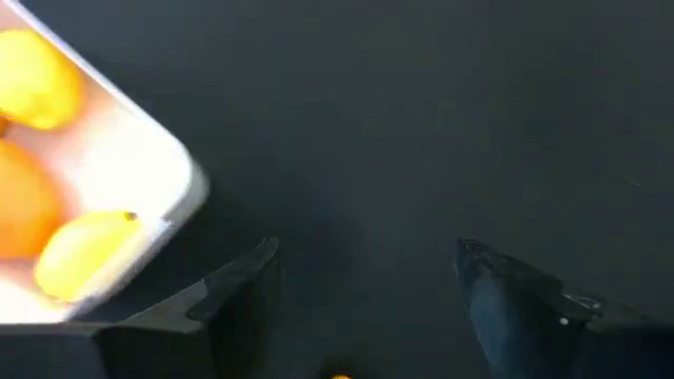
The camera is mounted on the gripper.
1. From the camera's view, which way, left or right, would the lemon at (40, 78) need to slide to meet the gripper?
right
2. To centre the lemon in a zoomed-in view, which direction should the image itself be dragged, left or right?
right
